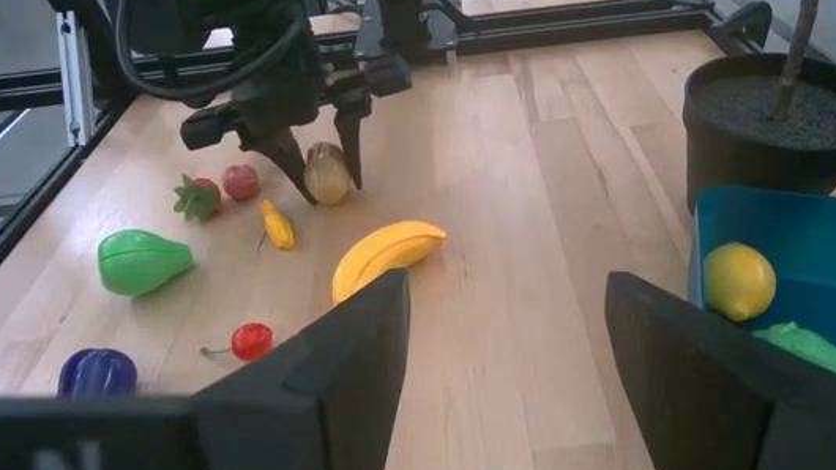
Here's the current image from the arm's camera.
- Which way would a fan aimed from the yellow banana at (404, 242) at the lemon push the air, left or right as seen by the camera?
- Right.
- If the photo were rotated a quarter turn clockwise, would the dark pot at (729, 158) end up nearer the top or bottom?
- Bottom.
- If the lemon got shoved away from the yellow banana, would it move to the right from the camera's view?
- Yes.
